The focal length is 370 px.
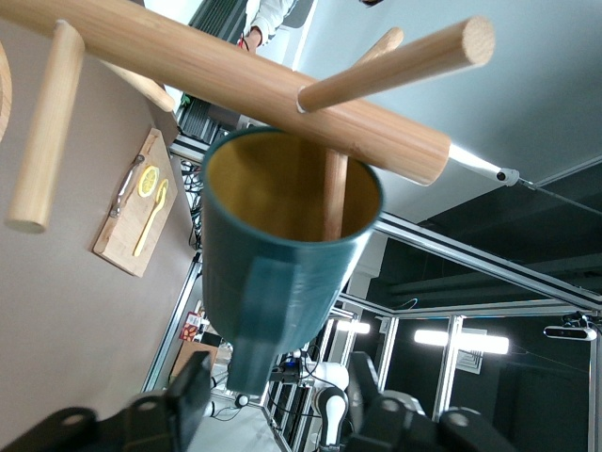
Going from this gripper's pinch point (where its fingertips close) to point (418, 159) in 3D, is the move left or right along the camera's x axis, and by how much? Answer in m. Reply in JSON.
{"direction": "right", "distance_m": 0.057}

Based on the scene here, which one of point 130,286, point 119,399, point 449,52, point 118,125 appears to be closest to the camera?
point 449,52

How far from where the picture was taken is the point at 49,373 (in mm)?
578

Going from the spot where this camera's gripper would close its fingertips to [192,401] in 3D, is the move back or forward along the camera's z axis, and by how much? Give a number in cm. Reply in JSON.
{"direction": "back", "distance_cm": 3.4}

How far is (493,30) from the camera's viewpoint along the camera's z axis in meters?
0.084

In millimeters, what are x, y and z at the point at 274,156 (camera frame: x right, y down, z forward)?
(-14, -35, 174)

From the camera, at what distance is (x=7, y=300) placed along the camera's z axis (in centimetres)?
39.5

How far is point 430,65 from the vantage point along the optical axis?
0.092 m

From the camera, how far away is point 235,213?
18.1 cm

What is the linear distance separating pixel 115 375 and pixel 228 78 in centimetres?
114.9

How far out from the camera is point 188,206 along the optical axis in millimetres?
1229

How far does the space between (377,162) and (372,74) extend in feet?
0.167

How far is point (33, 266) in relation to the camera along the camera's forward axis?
0.422 metres

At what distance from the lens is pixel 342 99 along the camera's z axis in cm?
12.3

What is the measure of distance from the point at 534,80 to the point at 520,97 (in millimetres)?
162

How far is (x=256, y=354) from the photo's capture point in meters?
0.173

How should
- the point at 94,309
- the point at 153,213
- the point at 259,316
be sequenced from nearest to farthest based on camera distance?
the point at 259,316 → the point at 94,309 → the point at 153,213

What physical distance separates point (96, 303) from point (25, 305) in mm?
251

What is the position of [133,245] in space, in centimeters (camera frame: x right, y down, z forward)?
(-34.3, 3.1, 72.8)

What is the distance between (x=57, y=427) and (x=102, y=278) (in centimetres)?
64.6

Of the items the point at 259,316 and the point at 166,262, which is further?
the point at 166,262

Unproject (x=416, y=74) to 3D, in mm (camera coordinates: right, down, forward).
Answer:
(30, -41, 97)

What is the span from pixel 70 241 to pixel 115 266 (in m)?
0.236

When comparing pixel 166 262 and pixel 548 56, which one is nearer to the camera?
pixel 166 262

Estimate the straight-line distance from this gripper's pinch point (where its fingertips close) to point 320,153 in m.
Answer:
0.099

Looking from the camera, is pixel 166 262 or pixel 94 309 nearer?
pixel 94 309

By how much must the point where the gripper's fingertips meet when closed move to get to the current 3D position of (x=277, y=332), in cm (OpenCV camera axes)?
(-0.2, -1.5, 0.3)
